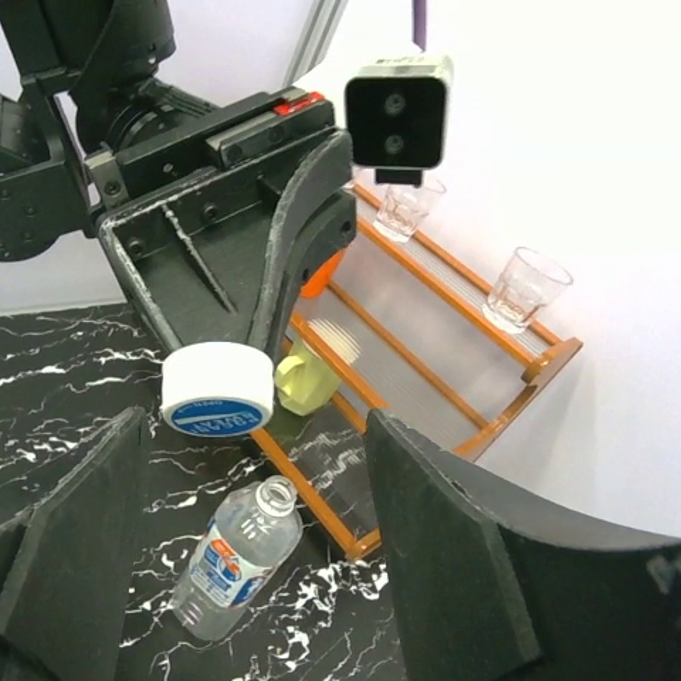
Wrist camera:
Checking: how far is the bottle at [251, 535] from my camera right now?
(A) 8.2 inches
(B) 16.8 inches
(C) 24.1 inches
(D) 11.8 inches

(B) 16.8 inches

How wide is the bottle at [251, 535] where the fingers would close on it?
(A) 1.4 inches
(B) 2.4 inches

(B) 2.4 inches

